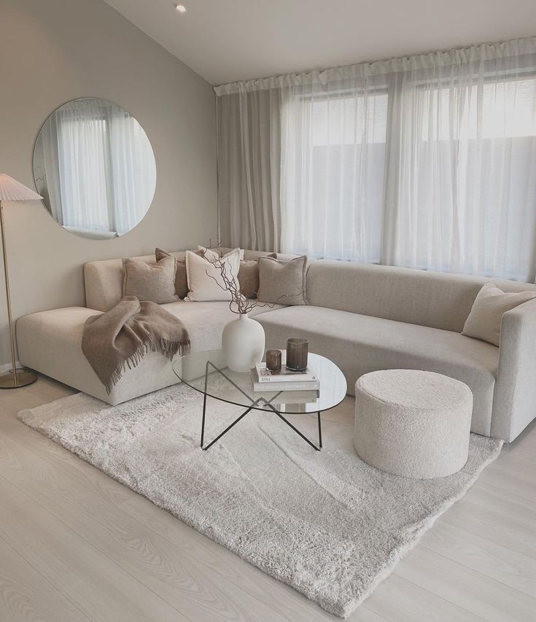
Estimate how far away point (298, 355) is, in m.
2.666
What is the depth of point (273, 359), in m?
2.654
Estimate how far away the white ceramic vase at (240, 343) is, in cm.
280.3
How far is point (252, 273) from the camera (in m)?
4.473
